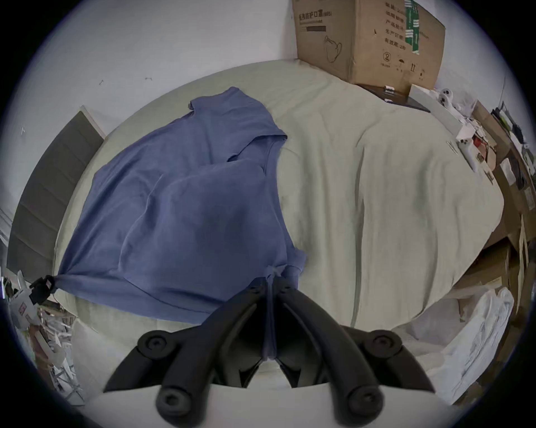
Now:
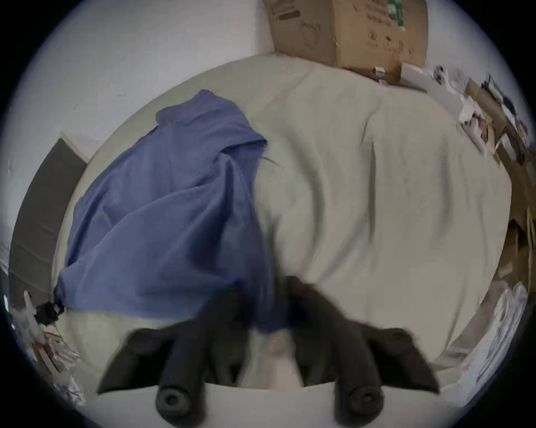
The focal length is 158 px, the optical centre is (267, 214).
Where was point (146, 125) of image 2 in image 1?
[177, 110]
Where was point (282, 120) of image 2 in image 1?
[300, 123]
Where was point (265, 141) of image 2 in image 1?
[286, 136]
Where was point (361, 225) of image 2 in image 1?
[347, 198]
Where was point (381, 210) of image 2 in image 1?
[363, 191]
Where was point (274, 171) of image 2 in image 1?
[291, 158]
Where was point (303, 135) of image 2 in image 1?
[314, 136]
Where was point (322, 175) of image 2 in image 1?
[324, 164]
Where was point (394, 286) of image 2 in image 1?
[369, 241]
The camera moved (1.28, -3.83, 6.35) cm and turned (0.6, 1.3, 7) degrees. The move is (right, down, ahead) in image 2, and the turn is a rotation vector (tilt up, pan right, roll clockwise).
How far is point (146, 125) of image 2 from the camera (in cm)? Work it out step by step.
In image 1: (177, 110)
Lens distortion: too large to triangulate
Estimated depth ≈ 34.5 cm
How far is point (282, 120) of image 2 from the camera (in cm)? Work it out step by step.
In image 1: (300, 123)
Lens distortion: too large to triangulate
Estimated depth ≈ 19.1 cm
